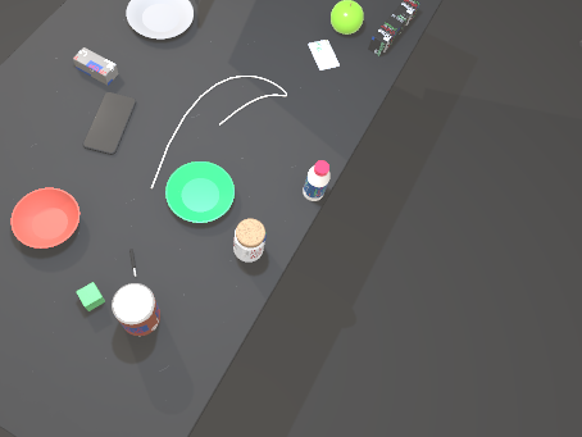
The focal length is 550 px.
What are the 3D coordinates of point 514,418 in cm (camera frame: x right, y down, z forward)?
(70.7, 63.4, 175.8)

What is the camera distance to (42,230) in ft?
3.574

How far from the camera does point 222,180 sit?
3.843 ft

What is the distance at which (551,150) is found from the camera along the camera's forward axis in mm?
2190

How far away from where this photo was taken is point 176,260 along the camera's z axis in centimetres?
110.2

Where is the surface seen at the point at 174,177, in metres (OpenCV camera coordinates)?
(-0.247, -0.087, 1.155)

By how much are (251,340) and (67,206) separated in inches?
32.93

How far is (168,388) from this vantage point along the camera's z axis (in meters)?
1.004

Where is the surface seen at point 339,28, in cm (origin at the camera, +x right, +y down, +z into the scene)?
(11.7, -46.8, 135.1)

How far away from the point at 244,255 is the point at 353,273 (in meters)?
0.868

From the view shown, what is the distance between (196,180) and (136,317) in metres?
0.351

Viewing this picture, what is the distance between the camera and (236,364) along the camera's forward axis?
1.718 metres

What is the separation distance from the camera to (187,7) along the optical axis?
4.408 feet

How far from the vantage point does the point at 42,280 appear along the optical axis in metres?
1.054

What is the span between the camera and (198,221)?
1.119 m
